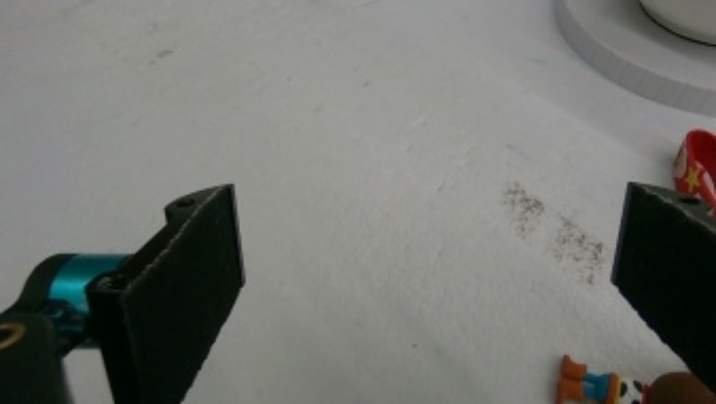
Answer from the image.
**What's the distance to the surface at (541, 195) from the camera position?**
7.8in

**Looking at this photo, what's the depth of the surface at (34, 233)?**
8.0in

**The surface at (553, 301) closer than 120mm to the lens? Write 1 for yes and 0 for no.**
0

